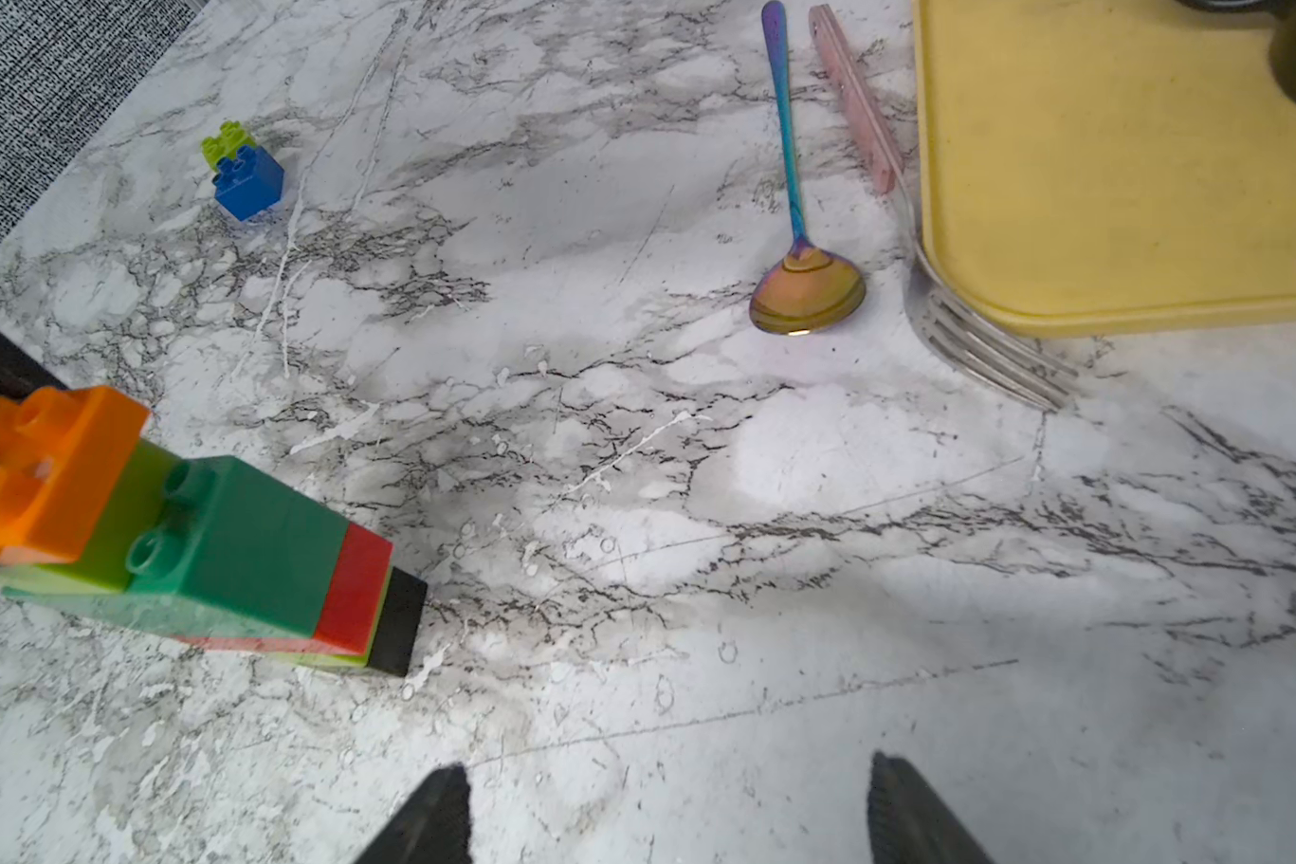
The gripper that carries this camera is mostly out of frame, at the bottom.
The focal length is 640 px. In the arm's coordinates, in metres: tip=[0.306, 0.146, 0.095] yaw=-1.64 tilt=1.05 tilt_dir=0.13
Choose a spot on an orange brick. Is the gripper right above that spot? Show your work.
Orange brick: at (23, 476)
Spot straight below the gripper: (774, 836)
Gap right in the picture ≈ -0.113 m
Gap up in the picture ≈ 0.049 m
Picture right, in the arm's axes = (cos(yaw), sin(yaw)) = (cos(-1.64), sin(-1.64)) = (-0.069, -0.998)
Picture up, in the arm's axes = (-sin(yaw), cos(yaw)) = (0.998, -0.069)
Move = gap right · picture right + gap up · picture up = -0.113 · (-0.069, -0.998) + 0.049 · (0.998, -0.069) = (0.057, 0.109) m
New position = tip + move = (0.306, 0.146) + (0.057, 0.109) = (0.363, 0.255) m
Length of the move = √(0.057² + 0.109²) = 0.123 m
Lined up (within 0.02 m)? 0.123 ≥ 0.02, so no
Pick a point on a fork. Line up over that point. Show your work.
Fork: at (993, 358)
Spot straight below the gripper: (774, 836)
Gap right in the picture ≈ 0.078 m
Gap up in the picture ≈ 0.116 m
Picture right, in the arm's axes = (cos(yaw), sin(yaw)) = (cos(-1.64), sin(-1.64)) = (-0.069, -0.998)
Picture up, in the arm's axes = (-sin(yaw), cos(yaw)) = (0.998, -0.069)
Move = gap right · picture right + gap up · picture up = 0.078 · (-0.069, -0.998) + 0.116 · (0.998, -0.069) = (0.110, -0.086) m
New position = tip + move = (0.306, 0.146) + (0.110, -0.086) = (0.416, 0.060) m
Length of the move = √(0.110² + (-0.086)²) = 0.140 m
Lined up before the move (within 0.02 m)? 0.140 ≥ 0.02, so no
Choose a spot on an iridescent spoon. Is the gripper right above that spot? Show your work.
Iridescent spoon: at (796, 189)
Spot straight below the gripper: (774, 836)
Gap right in the picture ≈ 0.029 m
Gap up in the picture ≈ 0.213 m
Picture right, in the arm's axes = (cos(yaw), sin(yaw)) = (cos(-1.64), sin(-1.64)) = (-0.069, -0.998)
Picture up, in the arm's axes = (-sin(yaw), cos(yaw)) = (0.998, -0.069)
Move = gap right · picture right + gap up · picture up = 0.029 · (-0.069, -0.998) + 0.213 · (0.998, -0.069) = (0.211, -0.044) m
New position = tip + move = (0.306, 0.146) + (0.211, -0.044) = (0.517, 0.102) m
Length of the move = √(0.211² + (-0.044)²) = 0.216 m
Lined up (within 0.02 m)? 0.216 ≥ 0.02, so no
